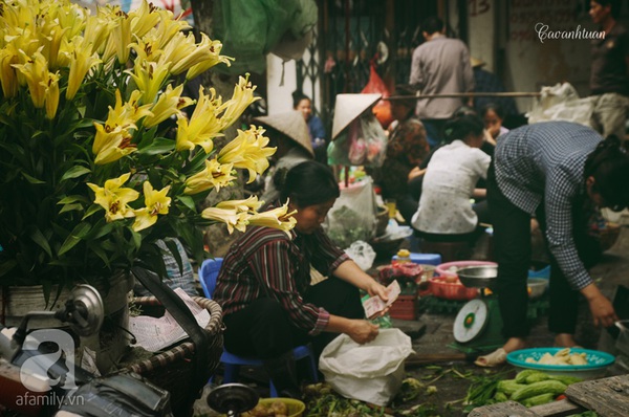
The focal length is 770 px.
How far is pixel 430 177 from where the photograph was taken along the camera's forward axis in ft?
22.5

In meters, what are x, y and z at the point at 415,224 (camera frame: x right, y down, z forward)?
(0.93, 0.15, 7.11)

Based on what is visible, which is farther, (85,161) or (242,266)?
(242,266)

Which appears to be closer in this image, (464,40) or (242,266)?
(242,266)

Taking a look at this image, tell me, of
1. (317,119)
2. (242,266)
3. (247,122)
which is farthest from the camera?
(317,119)

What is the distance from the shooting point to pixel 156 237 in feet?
6.31

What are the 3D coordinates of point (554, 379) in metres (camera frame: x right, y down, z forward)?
(1.30, 0.93, 4.18)

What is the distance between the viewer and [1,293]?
1.79m

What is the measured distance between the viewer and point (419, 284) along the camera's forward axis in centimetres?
619

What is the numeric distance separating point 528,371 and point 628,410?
159cm

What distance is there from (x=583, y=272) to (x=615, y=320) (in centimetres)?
34

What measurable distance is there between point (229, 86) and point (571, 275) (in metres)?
2.51

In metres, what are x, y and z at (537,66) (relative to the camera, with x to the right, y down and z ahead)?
(3.00, -1.91, 10.38)

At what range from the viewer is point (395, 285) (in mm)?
4484

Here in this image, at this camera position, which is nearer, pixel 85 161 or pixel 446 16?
pixel 85 161

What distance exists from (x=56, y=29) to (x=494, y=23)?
984 cm

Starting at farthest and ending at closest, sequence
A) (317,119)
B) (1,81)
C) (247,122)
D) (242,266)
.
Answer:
(317,119) > (247,122) > (242,266) > (1,81)

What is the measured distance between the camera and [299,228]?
4.42 m

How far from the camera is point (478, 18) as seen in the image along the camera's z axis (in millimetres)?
10922

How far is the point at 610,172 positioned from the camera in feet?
14.2

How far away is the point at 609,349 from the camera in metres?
4.70

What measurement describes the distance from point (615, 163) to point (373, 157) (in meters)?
2.96

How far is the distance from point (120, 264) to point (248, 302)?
2.36 metres
